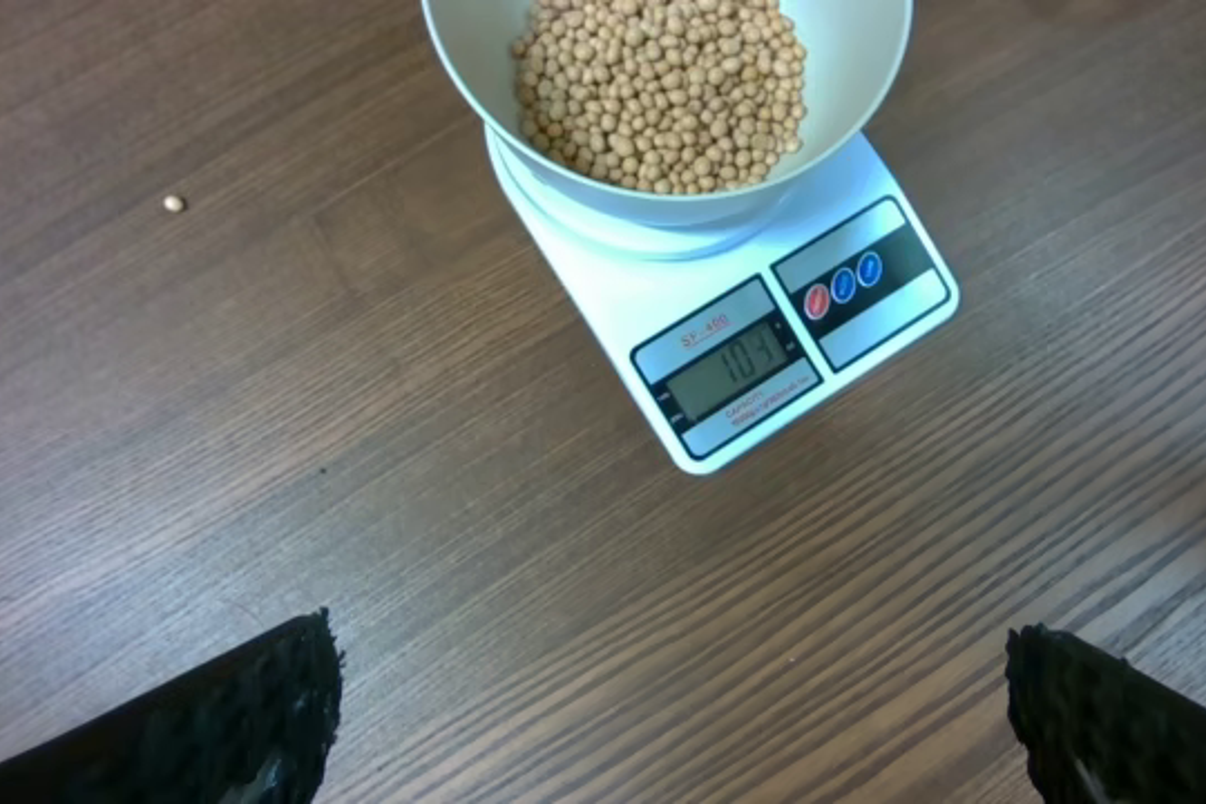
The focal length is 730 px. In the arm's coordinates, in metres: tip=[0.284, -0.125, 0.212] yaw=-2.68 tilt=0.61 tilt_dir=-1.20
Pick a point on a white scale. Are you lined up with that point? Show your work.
White scale: at (747, 311)
Going straight down, the gripper lands at: (654, 558)
Gap right in the picture ≈ 0.037 m
Gap up in the picture ≈ 0.106 m
Picture right, in the arm's axes = (cos(yaw), sin(yaw)) = (cos(-2.68), sin(-2.68)) = (-0.895, -0.445)
Picture up, in the arm's axes = (-sin(yaw), cos(yaw)) = (0.445, -0.895)
Move = gap right × picture right + gap up × picture up = 0.037 × (-0.895, -0.445) + 0.106 × (0.445, -0.895) = (0.014, -0.111) m
Target = tip + move = (0.284, -0.125) + (0.014, -0.111) = (0.298, -0.236) m
Distance to move = √(0.014² + (-0.111)²) = 0.112 m
Lined up (within 0.02 m)? 0.112 ≥ 0.02, so no
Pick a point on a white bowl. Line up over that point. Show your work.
White bowl: at (852, 32)
Going straight down, the gripper lands at: (654, 558)
Gap right in the picture ≈ 0.071 m
Gap up in the picture ≈ 0.204 m
Picture right, in the arm's axes = (cos(yaw), sin(yaw)) = (cos(-2.68), sin(-2.68)) = (-0.895, -0.445)
Picture up, in the arm's axes = (-sin(yaw), cos(yaw)) = (0.445, -0.895)
Move = gap right × picture right + gap up × picture up = 0.071 × (-0.895, -0.445) + 0.204 × (0.445, -0.895) = (0.027, -0.214) m
Target = tip + move = (0.284, -0.125) + (0.027, -0.214) = (0.311, -0.339) m
Distance to move = √(0.027² + (-0.214)²) = 0.216 m
Lined up before the move (within 0.02 m)? 0.216 ≥ 0.02, so no
